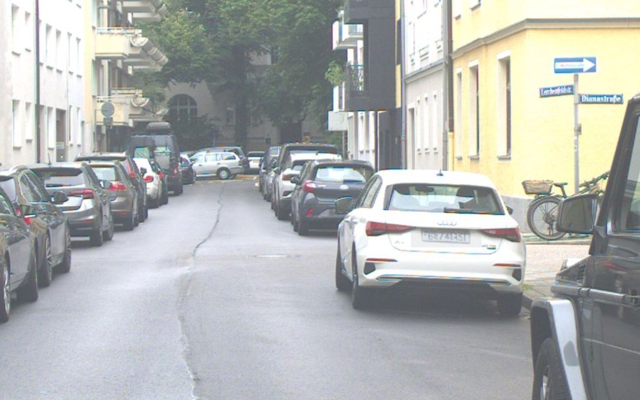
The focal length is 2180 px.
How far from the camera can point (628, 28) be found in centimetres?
4037

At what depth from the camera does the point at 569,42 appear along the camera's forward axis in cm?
4037

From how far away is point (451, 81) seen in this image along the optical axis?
192 ft

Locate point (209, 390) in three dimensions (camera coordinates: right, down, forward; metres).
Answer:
(-0.74, 1.26, 14.51)

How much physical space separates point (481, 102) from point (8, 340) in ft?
117

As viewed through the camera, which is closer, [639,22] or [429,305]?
[429,305]

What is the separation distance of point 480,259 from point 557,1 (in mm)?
19238

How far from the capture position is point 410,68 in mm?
69846

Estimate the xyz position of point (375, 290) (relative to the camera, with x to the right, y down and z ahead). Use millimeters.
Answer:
(562, 921, 22401)

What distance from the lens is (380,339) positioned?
61.9 feet

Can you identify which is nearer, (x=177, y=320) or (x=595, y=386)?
(x=595, y=386)

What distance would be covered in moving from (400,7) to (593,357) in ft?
198

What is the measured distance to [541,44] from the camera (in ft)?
135

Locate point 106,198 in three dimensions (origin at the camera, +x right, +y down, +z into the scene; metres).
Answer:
(-3.61, -0.02, 36.77)

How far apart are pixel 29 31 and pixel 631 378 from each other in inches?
2213

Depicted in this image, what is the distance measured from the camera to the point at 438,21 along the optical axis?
60.9m

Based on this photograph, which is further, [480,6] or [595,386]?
[480,6]

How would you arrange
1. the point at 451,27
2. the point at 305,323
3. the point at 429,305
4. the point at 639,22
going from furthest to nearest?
the point at 451,27 → the point at 639,22 → the point at 429,305 → the point at 305,323

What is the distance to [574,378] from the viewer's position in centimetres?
1012

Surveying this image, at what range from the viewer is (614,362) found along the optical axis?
9.52m

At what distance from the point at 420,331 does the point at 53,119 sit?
5121 cm

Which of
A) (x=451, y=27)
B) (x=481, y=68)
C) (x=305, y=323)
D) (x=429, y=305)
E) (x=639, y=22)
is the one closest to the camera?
(x=305, y=323)

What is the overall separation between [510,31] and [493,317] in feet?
81.0
